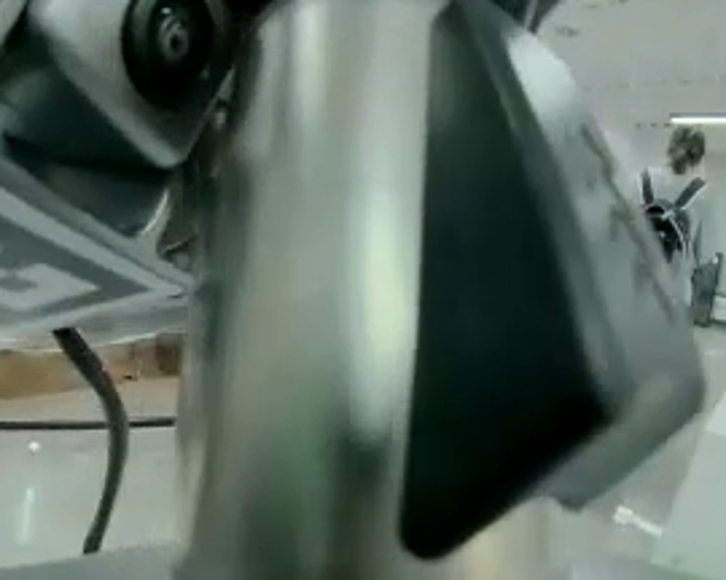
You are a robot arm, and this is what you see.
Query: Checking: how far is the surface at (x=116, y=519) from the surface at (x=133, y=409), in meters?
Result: Estimated: 0.790 m.
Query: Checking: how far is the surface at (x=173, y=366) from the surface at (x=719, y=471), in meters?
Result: Estimated: 2.456 m.
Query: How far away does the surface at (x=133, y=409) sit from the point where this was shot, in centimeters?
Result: 178.2 cm from the camera.
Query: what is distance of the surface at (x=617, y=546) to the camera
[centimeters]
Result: 104.8 cm from the camera.
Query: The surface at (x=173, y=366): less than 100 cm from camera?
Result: No.
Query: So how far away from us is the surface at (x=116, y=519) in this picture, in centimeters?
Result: Approximately 108.0 cm.
